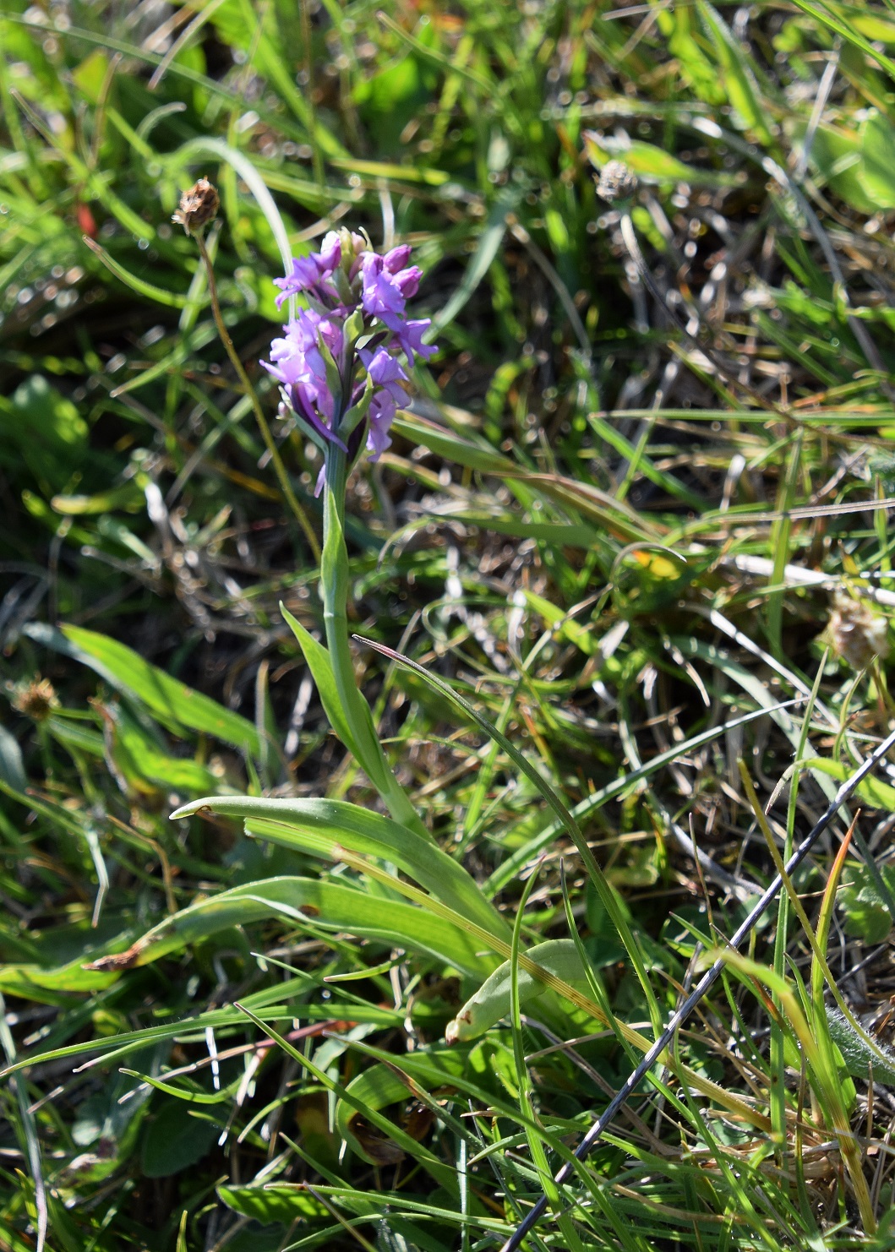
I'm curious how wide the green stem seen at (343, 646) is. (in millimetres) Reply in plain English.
About 3 millimeters across.
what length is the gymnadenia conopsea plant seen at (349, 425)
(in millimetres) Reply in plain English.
138 millimeters, roughly.
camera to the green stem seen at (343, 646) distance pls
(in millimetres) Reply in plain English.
Roughly 230 millimeters from the viewpoint.
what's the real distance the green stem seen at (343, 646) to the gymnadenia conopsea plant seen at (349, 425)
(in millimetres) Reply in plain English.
Roughly 37 millimeters in a straight line.
